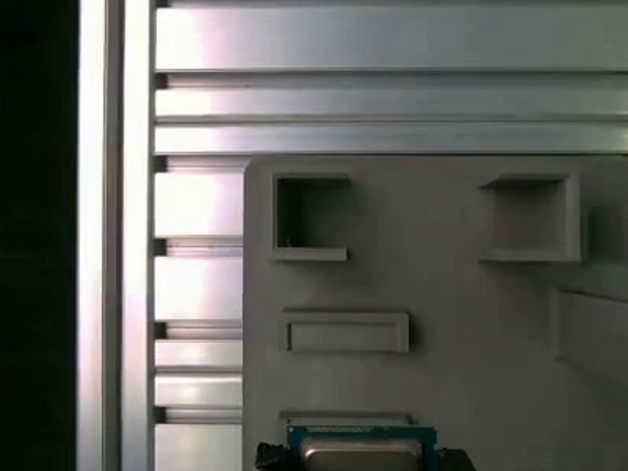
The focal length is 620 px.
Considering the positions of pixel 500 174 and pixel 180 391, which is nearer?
pixel 500 174

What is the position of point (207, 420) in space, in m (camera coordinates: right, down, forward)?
(-0.051, 0.088, 0.297)

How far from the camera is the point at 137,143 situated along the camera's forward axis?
29.8 cm

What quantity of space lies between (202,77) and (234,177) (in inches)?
2.04

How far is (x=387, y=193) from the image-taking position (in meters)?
0.287

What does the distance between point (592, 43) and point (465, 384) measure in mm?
173

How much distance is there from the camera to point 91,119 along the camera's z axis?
11.76 inches

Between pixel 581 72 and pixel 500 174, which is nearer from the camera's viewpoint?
pixel 500 174

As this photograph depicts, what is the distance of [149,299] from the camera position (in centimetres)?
29.9

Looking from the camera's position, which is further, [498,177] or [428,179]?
[428,179]

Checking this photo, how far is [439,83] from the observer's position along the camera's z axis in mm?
294

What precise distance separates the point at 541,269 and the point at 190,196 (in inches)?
6.62

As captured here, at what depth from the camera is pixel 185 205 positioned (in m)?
0.297

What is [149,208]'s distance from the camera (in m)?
0.298

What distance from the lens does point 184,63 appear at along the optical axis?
0.298 m

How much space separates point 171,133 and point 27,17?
106.0 cm

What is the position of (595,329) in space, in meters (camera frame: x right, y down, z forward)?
(0.110, 0.037, 0.239)

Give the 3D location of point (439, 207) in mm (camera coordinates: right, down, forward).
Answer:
(58, -13, 285)

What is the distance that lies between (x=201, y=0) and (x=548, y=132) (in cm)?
17.9

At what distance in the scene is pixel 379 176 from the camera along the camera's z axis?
28.7 cm

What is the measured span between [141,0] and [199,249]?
4.88 inches
